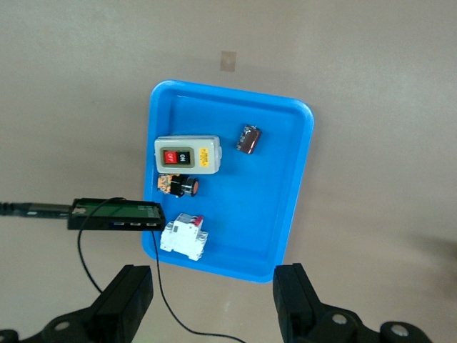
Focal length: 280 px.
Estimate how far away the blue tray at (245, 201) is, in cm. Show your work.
Real span ≈ 32.9 cm
Opposite edges: (205, 271), (235, 90)
Span in the image = √((235 − 205)² + (271 − 90)²) = 183 px
Depth = focal length × real span / span in the image = 280 × 32.9 / 183 = 50.3 cm
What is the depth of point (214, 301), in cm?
57.2
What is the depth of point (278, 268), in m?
0.14
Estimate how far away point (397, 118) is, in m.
0.43
